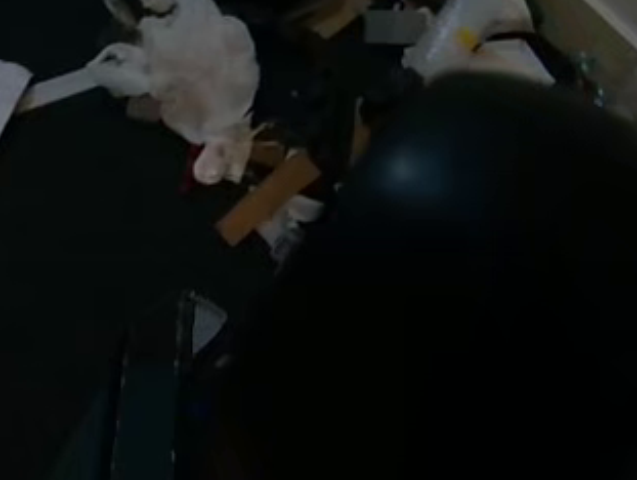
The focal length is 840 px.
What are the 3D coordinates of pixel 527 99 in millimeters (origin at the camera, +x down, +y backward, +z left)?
(-14, -83, -20)

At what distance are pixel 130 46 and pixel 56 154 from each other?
17.5 cm

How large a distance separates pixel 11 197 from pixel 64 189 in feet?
0.195

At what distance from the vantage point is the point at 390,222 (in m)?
0.079

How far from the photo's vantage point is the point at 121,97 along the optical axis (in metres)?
0.987

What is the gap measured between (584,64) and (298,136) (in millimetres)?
395

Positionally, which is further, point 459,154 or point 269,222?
point 269,222

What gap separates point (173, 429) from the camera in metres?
0.081

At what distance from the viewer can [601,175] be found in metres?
0.078

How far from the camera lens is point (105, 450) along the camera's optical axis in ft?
0.256

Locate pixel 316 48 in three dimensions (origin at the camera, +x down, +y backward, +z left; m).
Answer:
(-0.243, -1.056, 0.005)

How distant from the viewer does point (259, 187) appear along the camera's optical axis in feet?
3.035

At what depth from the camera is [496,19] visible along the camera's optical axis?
1.063 metres

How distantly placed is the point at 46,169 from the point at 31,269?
0.131 meters

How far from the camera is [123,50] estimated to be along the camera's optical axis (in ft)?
3.193

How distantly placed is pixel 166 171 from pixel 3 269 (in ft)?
0.705

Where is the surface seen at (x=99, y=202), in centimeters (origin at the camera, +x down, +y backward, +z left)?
(-4.2, -90.9, 24.5)

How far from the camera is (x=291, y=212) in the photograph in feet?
3.023

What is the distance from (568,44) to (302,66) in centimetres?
35.4
